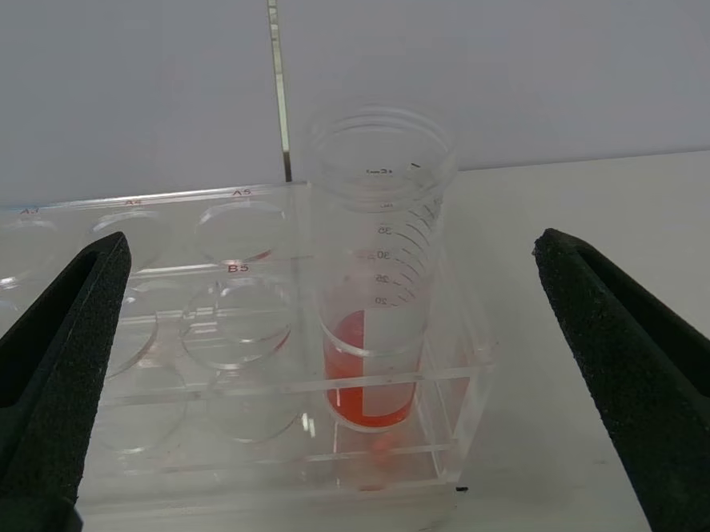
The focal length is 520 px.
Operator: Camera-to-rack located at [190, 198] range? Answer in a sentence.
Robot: The distance between the camera and the rack located at [190, 198] comes out to 28.4 cm.
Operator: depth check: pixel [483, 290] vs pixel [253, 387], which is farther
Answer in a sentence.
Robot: Ranking pixel [483, 290] and pixel [253, 387] by depth, the farther comes out as pixel [483, 290].
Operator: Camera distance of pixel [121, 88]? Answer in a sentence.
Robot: The scene depth at pixel [121, 88] is 24.4 cm.
